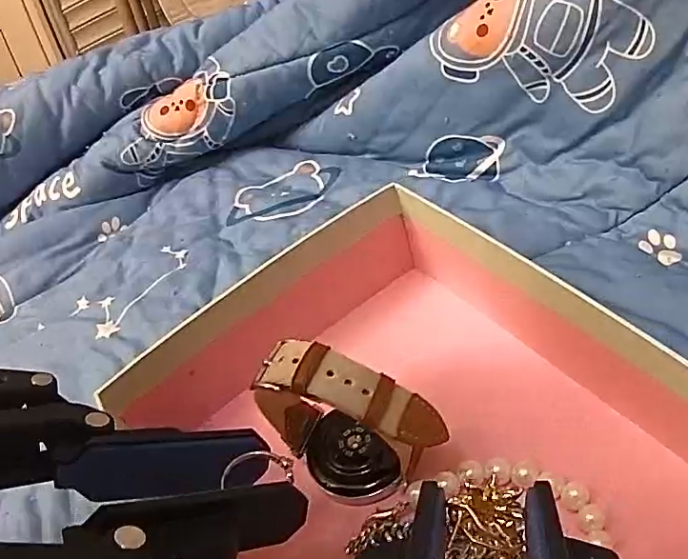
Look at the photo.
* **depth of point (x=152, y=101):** 14.8 in.
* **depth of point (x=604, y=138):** 10.1 in.
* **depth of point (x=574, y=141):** 10.5 in.
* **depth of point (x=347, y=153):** 13.9 in.
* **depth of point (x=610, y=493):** 6.7 in.
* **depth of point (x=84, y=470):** 5.3 in.
